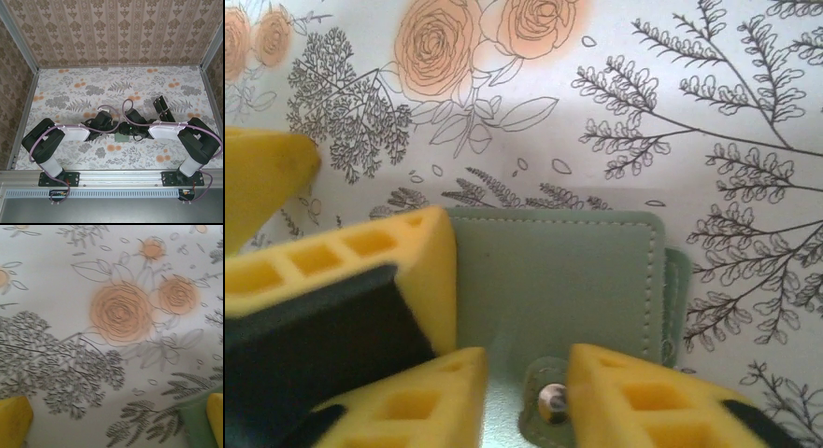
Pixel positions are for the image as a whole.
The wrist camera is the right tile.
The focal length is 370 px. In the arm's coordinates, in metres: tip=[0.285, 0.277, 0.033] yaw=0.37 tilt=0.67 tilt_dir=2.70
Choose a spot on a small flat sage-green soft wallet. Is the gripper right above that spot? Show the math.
Small flat sage-green soft wallet: at (553, 281)
Spot straight below the gripper: (536, 358)
Error right in the picture ≈ 0.005 m
Error up in the picture ≈ 0.021 m
Picture right, in the arm's axes = (cos(yaw), sin(yaw)) = (cos(0.37), sin(0.37)) = (0.932, 0.362)
Picture up, in the arm's axes = (-sin(yaw), cos(yaw)) = (-0.362, 0.932)
Move = error right × picture right + error up × picture up = 0.005 × (0.932, 0.362) + 0.021 × (-0.362, 0.932) = (-0.003, 0.021) m
Goal = tip + move = (0.285, 0.277) + (-0.003, 0.021) = (0.282, 0.298) m
Length of the move = √((-0.003)² + 0.021²) = 0.021 m
Lined up (within 0.02 m)? 0.021 ≥ 0.02, so no
